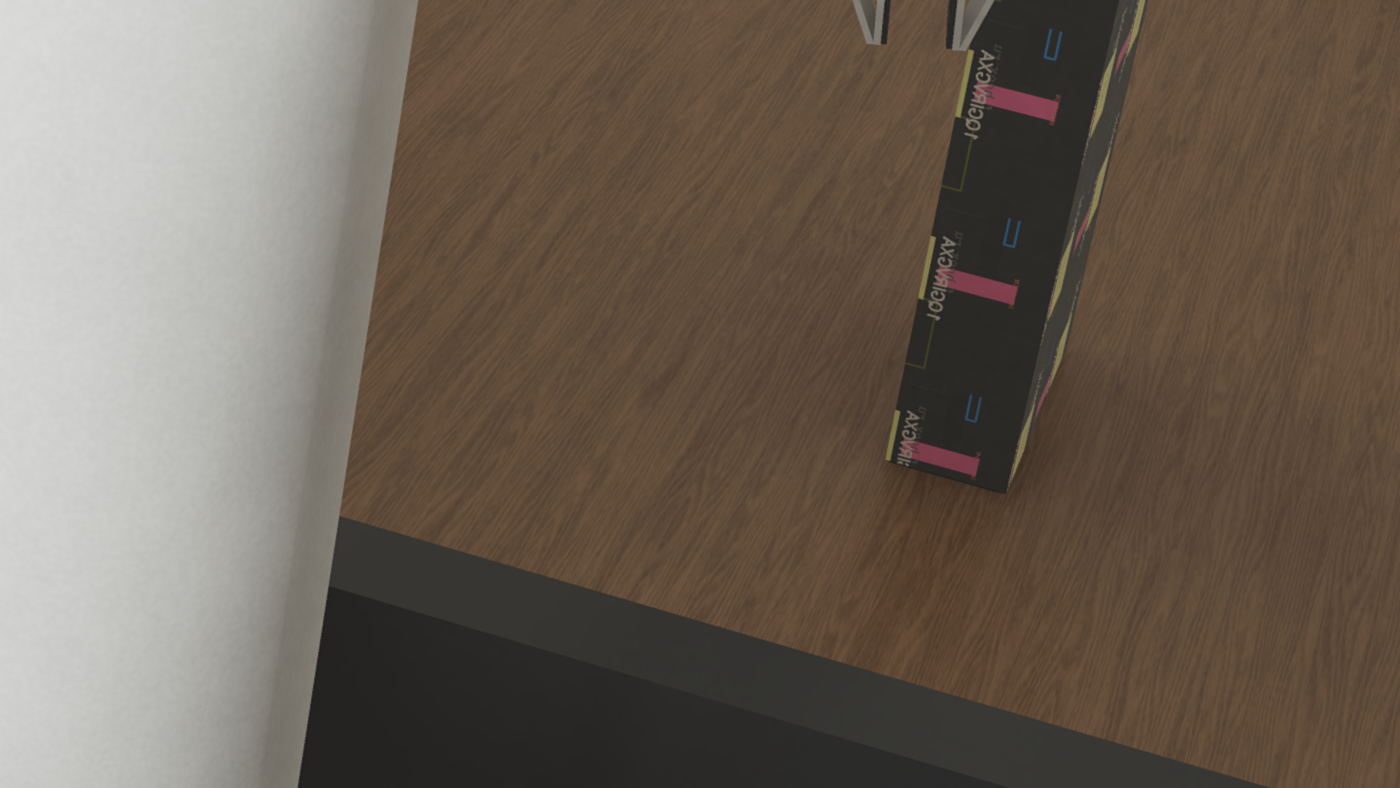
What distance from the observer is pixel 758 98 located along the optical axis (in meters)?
3.07

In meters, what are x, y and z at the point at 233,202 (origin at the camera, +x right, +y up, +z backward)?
(-0.049, 0.020, -0.334)

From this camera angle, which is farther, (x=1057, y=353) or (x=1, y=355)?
(x=1057, y=353)

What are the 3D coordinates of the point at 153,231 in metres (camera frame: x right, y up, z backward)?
(-0.057, 0.017, -0.332)

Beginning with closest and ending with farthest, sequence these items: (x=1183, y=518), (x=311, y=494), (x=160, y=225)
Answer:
(x=160, y=225), (x=311, y=494), (x=1183, y=518)

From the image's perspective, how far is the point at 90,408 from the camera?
33.9 cm

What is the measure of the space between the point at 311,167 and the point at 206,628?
56 millimetres

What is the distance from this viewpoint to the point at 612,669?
20.69 inches

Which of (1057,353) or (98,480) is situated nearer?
(98,480)

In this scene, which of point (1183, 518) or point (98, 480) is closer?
point (98, 480)

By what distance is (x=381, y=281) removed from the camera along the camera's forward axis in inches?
105.42

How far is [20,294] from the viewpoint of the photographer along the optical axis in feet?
1.09

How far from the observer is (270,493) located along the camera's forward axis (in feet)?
1.17

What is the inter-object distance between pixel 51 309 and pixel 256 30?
0.04 meters

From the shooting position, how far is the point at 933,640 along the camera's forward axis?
2.35m

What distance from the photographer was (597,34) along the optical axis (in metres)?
3.14

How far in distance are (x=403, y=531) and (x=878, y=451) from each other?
0.41m

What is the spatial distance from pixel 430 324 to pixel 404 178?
24.9 centimetres

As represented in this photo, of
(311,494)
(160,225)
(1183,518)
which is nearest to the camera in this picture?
(160,225)

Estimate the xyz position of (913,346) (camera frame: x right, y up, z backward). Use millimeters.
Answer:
(167, 37, -2486)

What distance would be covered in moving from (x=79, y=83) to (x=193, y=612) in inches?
2.58

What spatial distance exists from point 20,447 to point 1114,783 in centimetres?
23.4

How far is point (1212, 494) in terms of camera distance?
2.58 metres
